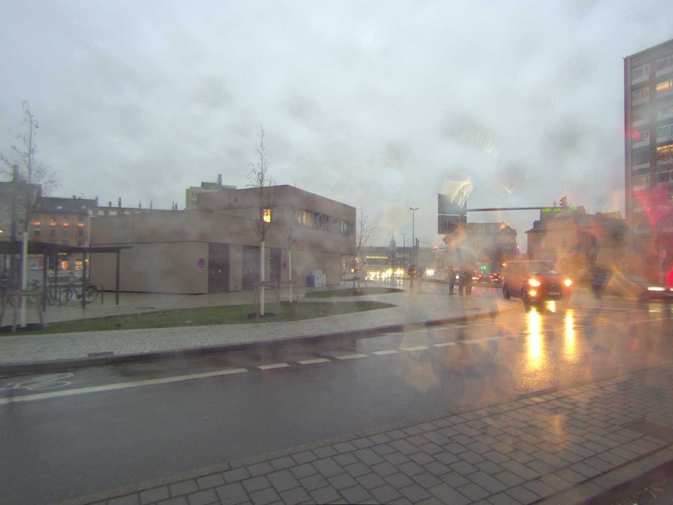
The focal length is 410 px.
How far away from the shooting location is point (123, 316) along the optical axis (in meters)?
14.9

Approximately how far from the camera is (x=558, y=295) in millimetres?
18105

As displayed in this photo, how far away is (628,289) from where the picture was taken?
21.4 m

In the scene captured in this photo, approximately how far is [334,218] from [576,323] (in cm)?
2460

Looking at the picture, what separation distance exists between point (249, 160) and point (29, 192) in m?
5.95

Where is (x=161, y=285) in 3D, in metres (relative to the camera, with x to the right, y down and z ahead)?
(-10.00, 1.81, 24.05)

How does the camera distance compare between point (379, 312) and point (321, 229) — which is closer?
point (379, 312)

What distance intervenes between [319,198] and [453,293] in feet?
57.7

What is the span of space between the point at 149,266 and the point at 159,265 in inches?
31.6

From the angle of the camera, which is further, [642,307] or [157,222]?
[157,222]

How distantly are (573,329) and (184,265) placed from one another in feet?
64.9

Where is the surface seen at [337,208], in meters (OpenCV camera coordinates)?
(0.06, -4.05, 39.23)

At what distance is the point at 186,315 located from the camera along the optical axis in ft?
48.2

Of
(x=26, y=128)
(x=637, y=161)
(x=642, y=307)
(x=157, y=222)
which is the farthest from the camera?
(x=637, y=161)

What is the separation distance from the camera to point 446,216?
85.3 ft

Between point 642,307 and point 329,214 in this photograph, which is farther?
point 329,214

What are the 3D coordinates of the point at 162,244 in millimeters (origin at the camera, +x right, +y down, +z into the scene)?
(-9953, -421, 24128)

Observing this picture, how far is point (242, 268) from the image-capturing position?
27.5 metres

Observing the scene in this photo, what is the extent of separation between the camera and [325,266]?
3691 cm

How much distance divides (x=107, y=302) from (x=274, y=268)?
44.7ft

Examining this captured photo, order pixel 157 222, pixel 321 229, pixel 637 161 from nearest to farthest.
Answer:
pixel 157 222 < pixel 321 229 < pixel 637 161

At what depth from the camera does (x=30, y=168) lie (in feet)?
37.0

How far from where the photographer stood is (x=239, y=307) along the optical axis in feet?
58.0
